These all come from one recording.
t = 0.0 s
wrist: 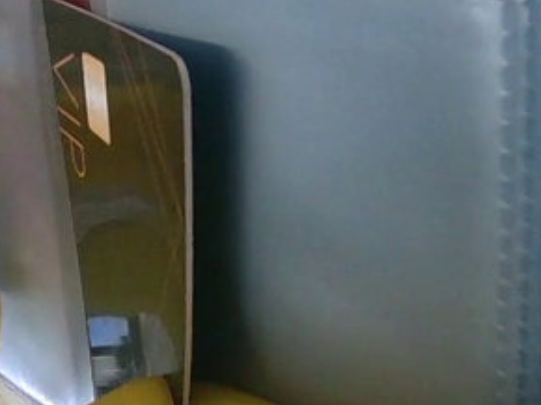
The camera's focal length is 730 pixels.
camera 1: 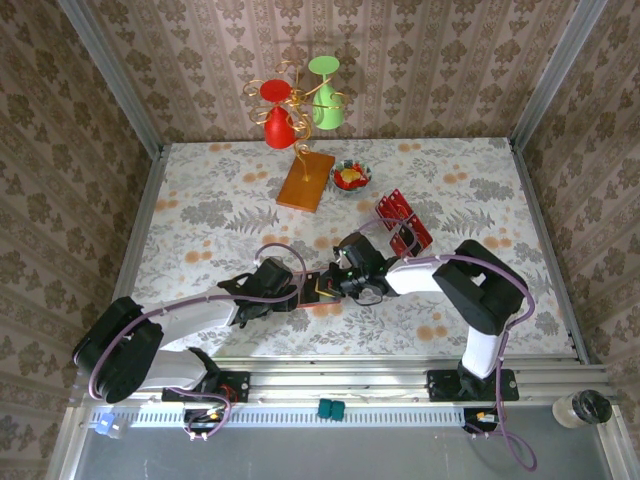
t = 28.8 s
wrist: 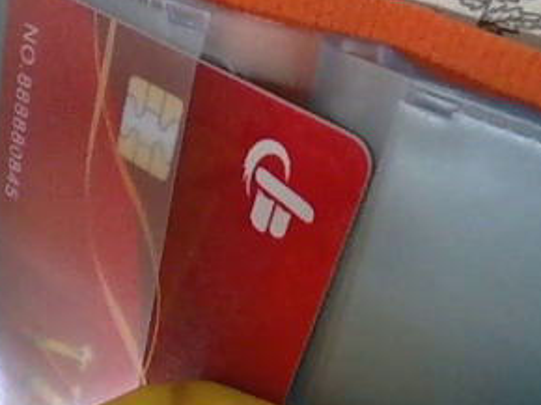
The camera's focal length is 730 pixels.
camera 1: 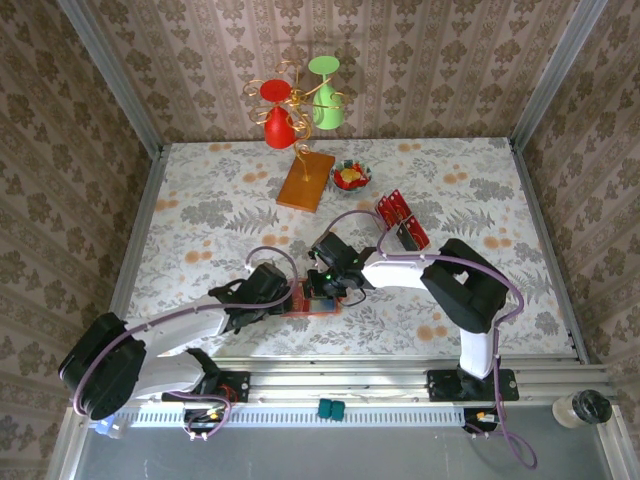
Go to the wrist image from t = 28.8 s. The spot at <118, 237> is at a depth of 95 mm.
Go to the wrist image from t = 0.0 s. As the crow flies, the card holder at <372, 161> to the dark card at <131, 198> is 40 mm.
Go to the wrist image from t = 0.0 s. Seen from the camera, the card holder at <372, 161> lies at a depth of 76 mm.
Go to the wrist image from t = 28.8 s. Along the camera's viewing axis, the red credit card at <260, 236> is 82 mm out.
